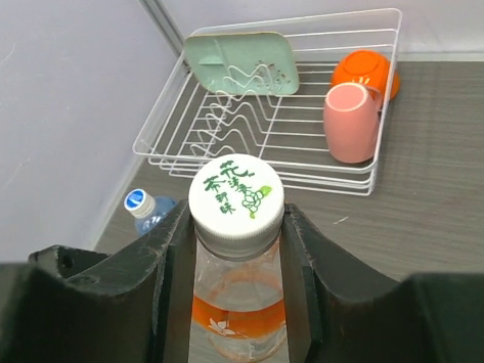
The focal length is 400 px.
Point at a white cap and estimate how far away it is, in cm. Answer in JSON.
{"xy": [236, 191], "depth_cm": 12.7}
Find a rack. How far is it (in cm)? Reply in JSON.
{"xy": [195, 125], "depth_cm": 80.5}
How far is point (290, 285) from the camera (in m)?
0.12
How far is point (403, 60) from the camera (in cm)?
72.3
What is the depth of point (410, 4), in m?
0.66
